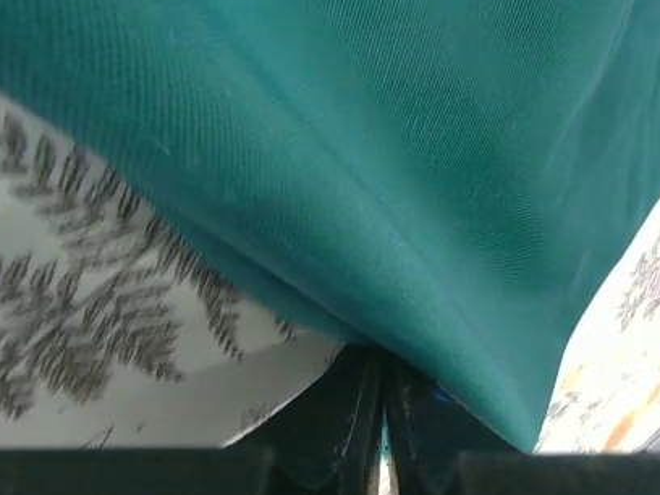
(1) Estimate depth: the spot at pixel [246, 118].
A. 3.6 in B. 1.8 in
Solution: A.
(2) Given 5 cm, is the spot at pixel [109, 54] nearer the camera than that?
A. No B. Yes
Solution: A.
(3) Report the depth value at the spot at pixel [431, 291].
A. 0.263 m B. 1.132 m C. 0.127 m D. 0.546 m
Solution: C.
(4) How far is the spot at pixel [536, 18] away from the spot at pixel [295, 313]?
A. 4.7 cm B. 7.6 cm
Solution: B.
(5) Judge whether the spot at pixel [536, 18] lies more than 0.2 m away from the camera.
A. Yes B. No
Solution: B.
